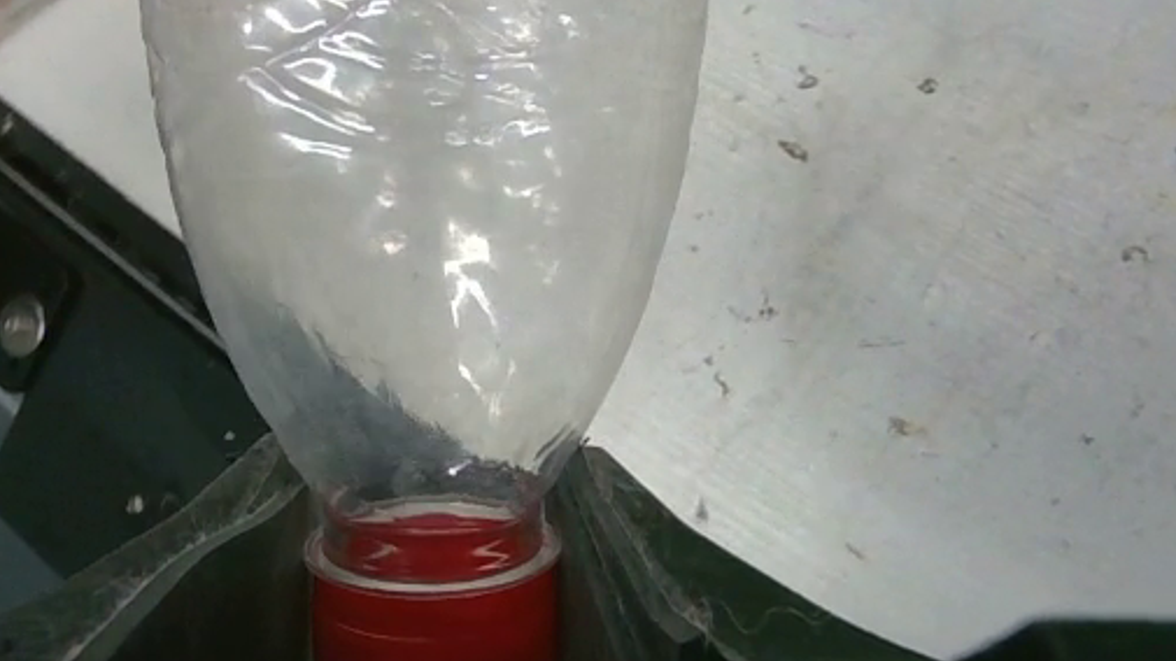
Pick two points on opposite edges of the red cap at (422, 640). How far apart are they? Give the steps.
Physical size: about 2.8 cm
Edges: (312, 637), (554, 644)
Size in the image = sqrt((554 - 312)^2 + (644 - 637)^2) = 242 px
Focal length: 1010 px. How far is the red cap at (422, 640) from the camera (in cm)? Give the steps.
Distance from the camera = focal length * physical size / size in the image = 1010 * 2.8 / 242 = 11.7 cm
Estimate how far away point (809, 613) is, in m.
0.081
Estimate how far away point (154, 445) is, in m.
0.447
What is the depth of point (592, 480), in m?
0.117
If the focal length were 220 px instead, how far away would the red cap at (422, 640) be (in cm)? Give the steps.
Distance from the camera = focal length * physical size / size in the image = 220 * 2.8 / 242 = 2.5 cm
